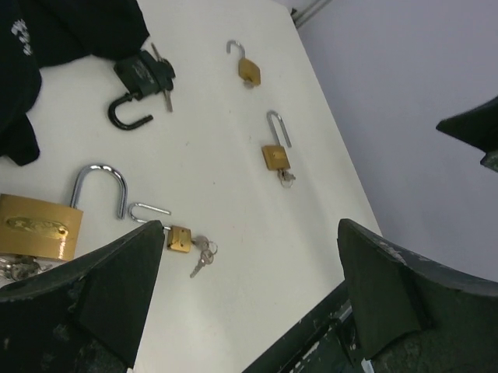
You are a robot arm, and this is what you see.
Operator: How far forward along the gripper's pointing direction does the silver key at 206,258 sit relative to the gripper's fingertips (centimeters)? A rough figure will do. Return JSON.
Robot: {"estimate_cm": 10}
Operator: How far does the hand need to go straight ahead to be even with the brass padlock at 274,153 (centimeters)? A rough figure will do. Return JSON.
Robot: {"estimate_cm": 31}
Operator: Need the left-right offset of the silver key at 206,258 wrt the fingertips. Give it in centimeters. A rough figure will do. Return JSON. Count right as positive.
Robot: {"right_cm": -6}
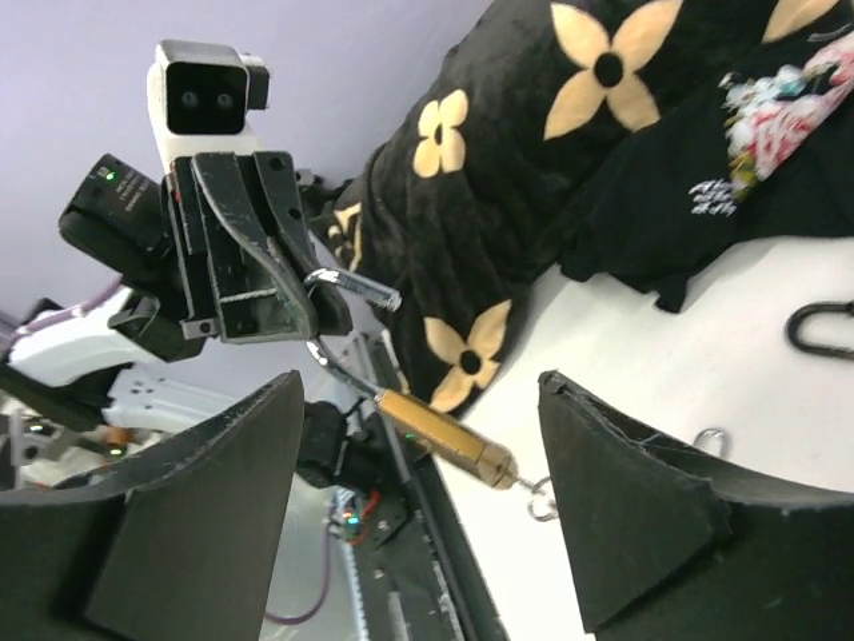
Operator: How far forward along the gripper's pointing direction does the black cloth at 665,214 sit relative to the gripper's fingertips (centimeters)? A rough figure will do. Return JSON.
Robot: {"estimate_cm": 27}
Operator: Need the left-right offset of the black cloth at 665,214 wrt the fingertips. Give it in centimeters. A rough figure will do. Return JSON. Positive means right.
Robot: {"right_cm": 21}
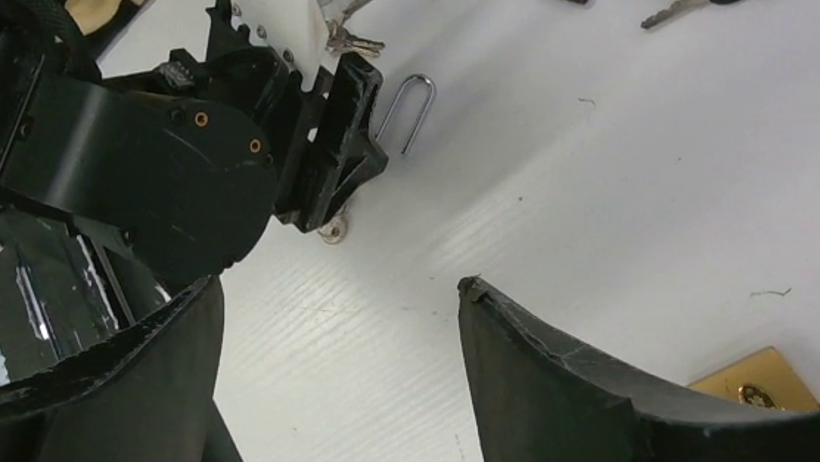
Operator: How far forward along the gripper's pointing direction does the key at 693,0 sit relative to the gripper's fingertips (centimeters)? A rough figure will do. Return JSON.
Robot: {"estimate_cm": 21}
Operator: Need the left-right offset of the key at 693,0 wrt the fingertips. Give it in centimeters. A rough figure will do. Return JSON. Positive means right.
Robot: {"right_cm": 19}
